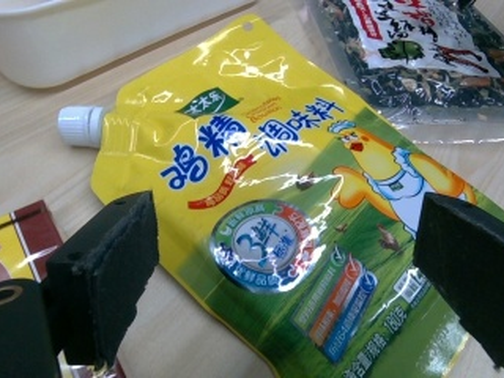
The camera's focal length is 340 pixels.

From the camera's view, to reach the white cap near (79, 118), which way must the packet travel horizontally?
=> left
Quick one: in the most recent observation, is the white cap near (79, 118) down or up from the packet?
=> up
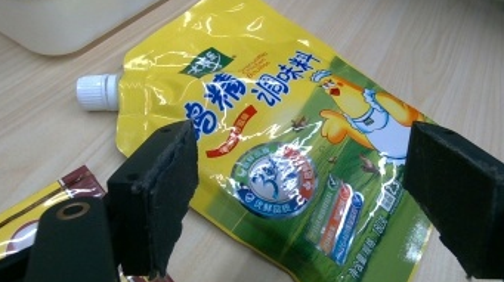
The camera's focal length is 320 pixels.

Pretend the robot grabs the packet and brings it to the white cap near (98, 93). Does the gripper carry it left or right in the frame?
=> left
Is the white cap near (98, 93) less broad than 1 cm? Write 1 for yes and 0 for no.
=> 0
